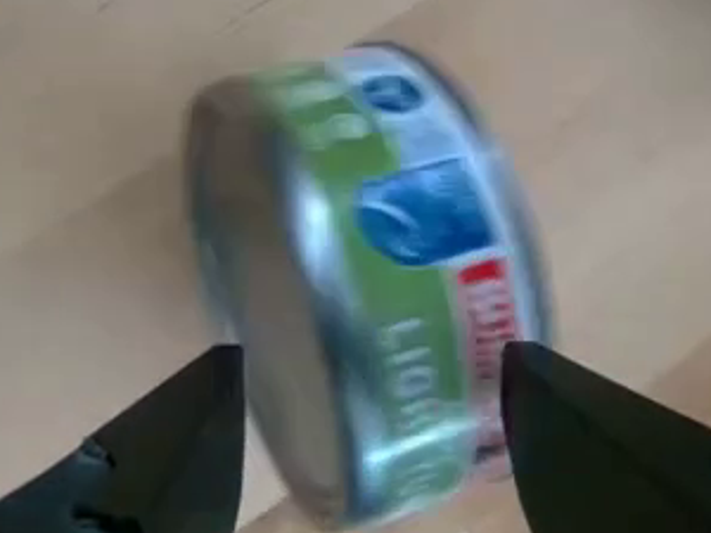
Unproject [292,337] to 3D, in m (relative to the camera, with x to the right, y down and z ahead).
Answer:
(-0.011, 0.012, 0.129)

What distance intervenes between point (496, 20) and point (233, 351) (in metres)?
0.13

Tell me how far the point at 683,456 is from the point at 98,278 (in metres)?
0.13

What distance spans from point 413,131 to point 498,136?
0.09 metres

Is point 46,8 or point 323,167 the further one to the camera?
point 46,8

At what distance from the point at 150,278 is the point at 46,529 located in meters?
0.12

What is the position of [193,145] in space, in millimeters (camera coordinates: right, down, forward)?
(-35, -26, 161)

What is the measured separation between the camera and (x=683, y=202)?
24.3 centimetres

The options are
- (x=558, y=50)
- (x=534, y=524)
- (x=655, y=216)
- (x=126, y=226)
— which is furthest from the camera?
(x=655, y=216)

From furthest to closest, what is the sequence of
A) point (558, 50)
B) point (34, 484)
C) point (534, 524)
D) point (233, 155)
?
point (558, 50) > point (233, 155) > point (534, 524) > point (34, 484)

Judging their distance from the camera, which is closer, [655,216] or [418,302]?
[418,302]

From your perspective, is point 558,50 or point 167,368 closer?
point 167,368

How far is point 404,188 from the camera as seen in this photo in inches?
4.58

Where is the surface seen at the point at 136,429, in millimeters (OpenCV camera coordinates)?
(-23, 17, 78)

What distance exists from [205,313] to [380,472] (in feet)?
0.25

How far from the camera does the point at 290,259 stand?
120 mm

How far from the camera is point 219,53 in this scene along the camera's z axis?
170 millimetres

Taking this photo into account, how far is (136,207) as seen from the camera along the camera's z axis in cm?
16.9

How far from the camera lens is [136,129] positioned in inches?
6.51

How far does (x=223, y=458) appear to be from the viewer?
9.8 cm

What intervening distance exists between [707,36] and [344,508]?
0.18m

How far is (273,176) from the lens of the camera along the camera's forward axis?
12.1 centimetres

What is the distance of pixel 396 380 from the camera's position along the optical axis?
0.379 feet
